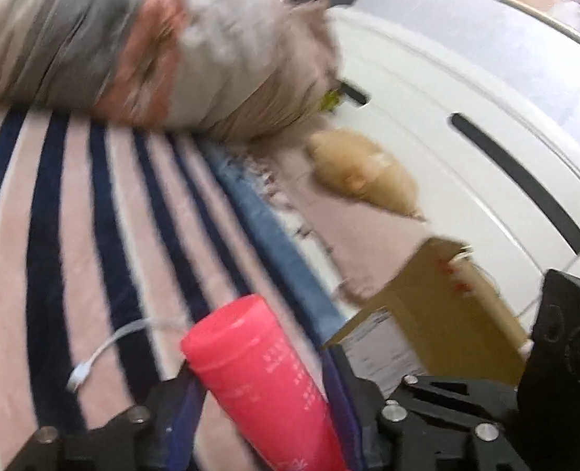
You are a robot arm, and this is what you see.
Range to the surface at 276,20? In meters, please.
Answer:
0.455 meters.
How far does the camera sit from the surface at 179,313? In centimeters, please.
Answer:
26.0 centimeters.
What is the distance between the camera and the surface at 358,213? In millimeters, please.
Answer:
554 millimeters.
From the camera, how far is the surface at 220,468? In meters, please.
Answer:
0.170 meters.
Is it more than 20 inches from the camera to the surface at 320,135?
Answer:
Yes.
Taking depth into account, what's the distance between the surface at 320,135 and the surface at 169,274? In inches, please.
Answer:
18.3 inches.
